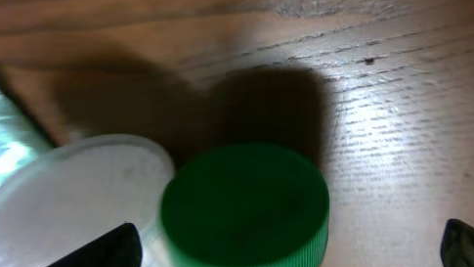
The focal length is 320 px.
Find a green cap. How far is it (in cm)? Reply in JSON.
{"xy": [245, 203], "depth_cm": 11.9}
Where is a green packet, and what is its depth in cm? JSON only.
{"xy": [11, 139], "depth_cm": 16.2}
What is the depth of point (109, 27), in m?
0.13
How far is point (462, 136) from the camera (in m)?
0.13
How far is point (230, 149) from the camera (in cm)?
14.4
